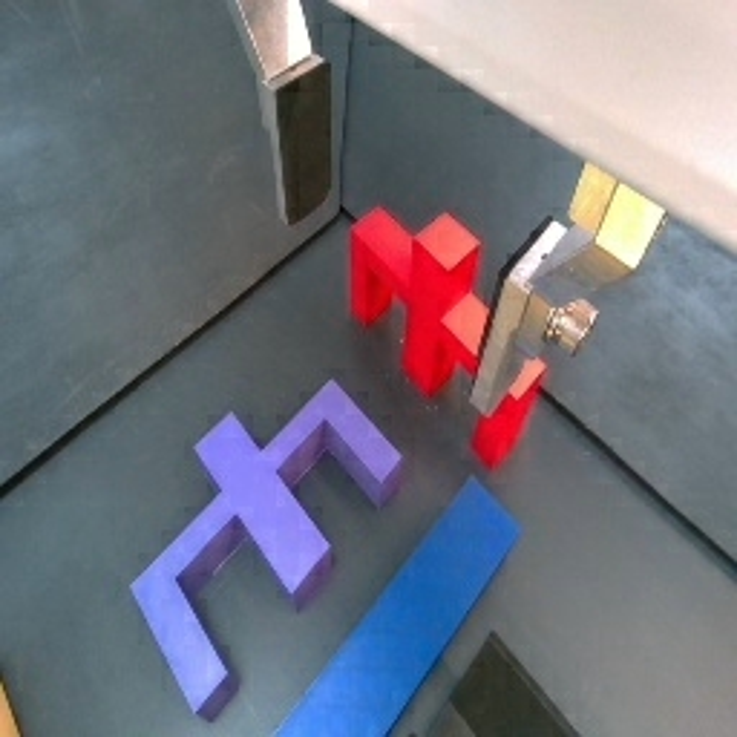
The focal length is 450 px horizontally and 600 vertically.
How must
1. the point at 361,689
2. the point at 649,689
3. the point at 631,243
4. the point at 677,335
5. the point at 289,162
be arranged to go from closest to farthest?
the point at 631,243 < the point at 289,162 < the point at 361,689 < the point at 649,689 < the point at 677,335

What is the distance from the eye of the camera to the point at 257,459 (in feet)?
0.947

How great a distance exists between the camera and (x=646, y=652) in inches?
10.41

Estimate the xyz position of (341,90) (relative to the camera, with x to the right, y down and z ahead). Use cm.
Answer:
(-1.7, -19.6, 41.7)

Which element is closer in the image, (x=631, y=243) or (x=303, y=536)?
(x=631, y=243)

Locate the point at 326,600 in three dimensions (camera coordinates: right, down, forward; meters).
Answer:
(-0.020, 0.106, 0.278)

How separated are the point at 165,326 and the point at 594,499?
0.332 m

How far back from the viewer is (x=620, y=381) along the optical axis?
0.318 metres

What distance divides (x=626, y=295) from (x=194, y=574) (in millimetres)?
319

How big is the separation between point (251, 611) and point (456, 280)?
0.199 metres

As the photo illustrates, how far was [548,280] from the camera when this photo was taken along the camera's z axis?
107 millimetres

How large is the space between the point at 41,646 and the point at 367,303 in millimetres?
274

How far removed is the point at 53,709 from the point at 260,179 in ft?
1.035

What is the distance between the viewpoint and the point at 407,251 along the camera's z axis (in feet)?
1.065

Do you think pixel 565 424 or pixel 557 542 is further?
pixel 565 424

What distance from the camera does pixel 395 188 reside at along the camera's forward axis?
1.322ft

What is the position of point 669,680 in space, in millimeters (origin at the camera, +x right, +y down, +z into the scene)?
(178, 134, 258)

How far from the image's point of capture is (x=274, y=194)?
0.402m

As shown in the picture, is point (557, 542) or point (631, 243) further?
point (557, 542)

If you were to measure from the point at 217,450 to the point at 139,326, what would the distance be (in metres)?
0.114

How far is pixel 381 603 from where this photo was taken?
242 millimetres

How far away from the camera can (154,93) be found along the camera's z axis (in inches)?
13.46

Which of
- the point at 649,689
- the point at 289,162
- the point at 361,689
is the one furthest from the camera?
the point at 649,689
